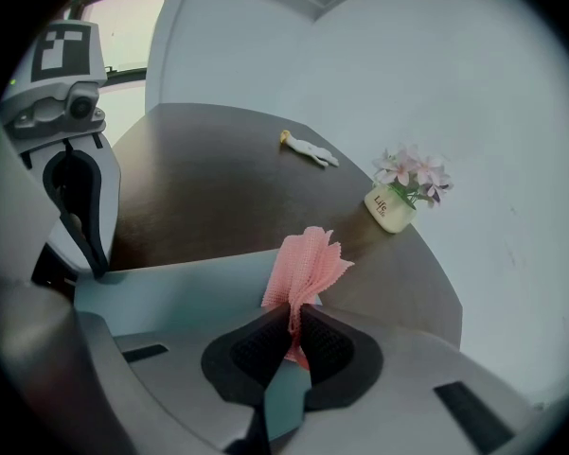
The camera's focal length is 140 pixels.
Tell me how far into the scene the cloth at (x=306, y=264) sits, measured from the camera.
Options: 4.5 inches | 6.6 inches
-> 4.5 inches
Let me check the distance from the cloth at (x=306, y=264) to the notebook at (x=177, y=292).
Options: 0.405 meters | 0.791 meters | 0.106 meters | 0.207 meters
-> 0.106 meters
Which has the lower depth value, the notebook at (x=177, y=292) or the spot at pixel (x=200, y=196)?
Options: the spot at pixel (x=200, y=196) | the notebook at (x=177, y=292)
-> the notebook at (x=177, y=292)
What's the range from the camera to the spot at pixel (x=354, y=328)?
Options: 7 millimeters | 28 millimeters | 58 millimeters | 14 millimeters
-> 58 millimeters
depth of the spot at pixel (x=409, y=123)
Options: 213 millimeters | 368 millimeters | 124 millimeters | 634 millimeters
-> 368 millimeters
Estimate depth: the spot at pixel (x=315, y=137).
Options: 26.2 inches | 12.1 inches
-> 26.2 inches
